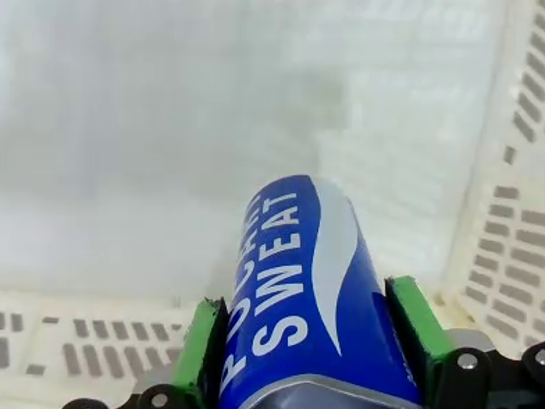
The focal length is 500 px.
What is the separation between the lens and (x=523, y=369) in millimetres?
96

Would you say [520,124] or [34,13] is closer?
[34,13]

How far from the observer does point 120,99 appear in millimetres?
251

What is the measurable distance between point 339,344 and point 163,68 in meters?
0.188

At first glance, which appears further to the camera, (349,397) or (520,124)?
(520,124)

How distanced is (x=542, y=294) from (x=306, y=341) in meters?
0.186

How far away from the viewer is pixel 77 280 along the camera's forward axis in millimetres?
287

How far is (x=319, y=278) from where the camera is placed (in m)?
0.129

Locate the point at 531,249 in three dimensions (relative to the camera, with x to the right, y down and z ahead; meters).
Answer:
(0.139, 0.026, 0.247)

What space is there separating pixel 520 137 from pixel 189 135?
0.184m

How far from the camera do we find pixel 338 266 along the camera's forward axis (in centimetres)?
13.6

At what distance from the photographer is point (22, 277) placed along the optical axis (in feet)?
0.923

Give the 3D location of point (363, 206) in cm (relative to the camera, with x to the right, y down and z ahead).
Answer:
(5.4, 0.1, 29.6)

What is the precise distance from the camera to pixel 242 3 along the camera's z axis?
0.242 meters

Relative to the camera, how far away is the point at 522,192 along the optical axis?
25.8cm

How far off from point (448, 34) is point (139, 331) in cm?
24.3

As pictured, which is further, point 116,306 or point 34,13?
point 116,306
